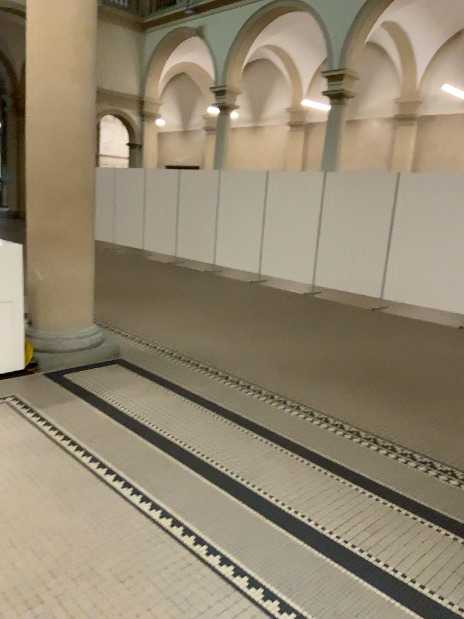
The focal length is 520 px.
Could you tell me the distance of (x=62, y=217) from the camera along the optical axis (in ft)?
13.4

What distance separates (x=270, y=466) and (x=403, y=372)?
220 cm

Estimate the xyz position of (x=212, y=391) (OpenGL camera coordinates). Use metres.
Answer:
(-0.16, -0.64, -3.95)

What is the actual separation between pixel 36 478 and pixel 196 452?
86 centimetres

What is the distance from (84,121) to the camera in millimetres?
3971

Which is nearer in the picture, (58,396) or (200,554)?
(200,554)

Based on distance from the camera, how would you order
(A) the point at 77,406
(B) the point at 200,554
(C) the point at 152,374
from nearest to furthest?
(B) the point at 200,554
(A) the point at 77,406
(C) the point at 152,374

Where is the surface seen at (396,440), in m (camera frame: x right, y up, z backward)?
(1.05, -0.85, -3.31)

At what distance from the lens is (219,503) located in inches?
98.5

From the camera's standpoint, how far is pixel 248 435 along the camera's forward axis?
10.7 ft

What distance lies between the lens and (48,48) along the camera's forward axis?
12.5 feet

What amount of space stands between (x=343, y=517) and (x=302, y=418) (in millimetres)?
1151

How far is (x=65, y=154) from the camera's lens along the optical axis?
13.0 ft

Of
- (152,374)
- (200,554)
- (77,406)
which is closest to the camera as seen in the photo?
(200,554)

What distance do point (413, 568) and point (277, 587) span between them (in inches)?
23.4

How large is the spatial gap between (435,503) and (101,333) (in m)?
3.14

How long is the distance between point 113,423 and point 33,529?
106 centimetres

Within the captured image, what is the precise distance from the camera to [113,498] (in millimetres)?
2479

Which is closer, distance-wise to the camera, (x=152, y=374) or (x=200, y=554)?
(x=200, y=554)

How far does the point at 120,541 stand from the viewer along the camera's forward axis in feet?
7.15

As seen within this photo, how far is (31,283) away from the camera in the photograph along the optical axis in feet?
13.5

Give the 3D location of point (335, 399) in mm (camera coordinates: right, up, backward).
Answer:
(791, -701, -3975)
